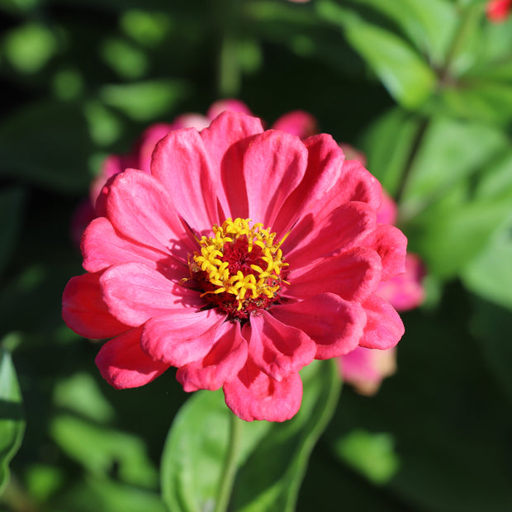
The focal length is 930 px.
Tell me how far into the scene the pink petal near 230,158 sits, measured from the camera. In centimeters, please. Just the number.
=> 19.5
